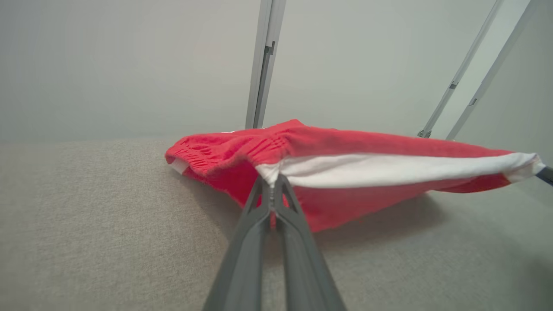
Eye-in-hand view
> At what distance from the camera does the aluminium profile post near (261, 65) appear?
About 61.4 cm
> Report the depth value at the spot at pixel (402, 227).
About 24.4 cm
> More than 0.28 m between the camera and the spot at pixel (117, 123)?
Yes
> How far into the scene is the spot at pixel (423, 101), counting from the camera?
About 102.5 cm
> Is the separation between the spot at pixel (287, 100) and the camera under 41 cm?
No
